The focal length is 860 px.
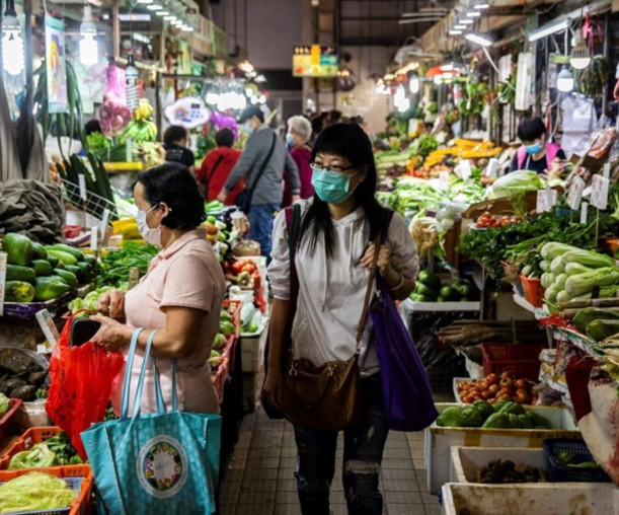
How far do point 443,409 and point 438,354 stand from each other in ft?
7.50

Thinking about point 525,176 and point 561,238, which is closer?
point 561,238

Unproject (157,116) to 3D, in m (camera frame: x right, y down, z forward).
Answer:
(-2.47, -2.29, 14.02)

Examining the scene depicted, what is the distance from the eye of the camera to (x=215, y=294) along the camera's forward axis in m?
3.19

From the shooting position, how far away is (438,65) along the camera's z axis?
17.9m

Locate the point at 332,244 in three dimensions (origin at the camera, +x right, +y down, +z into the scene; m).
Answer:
(0.09, -0.05, 3.29)

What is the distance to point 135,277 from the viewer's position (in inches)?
176

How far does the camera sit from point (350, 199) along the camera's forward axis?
11.0 feet

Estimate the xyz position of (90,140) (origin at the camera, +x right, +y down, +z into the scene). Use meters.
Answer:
(-2.70, -1.44, 10.66)

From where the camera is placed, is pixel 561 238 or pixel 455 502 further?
pixel 561 238

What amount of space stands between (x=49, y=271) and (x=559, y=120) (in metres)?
6.64

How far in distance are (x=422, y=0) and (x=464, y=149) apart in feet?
51.7

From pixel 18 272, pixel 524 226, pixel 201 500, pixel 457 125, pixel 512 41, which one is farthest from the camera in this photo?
pixel 457 125

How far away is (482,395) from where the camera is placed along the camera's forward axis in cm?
514

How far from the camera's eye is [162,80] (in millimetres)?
14539

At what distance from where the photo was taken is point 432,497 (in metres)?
4.87

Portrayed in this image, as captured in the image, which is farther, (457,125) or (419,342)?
(457,125)

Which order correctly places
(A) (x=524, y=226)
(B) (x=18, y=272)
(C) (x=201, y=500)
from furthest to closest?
(A) (x=524, y=226)
(B) (x=18, y=272)
(C) (x=201, y=500)

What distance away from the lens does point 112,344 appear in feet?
10.1

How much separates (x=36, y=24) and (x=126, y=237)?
290cm

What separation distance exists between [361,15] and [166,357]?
1091 inches

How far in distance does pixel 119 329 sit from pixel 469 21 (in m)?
8.84

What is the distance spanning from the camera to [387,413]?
3205mm
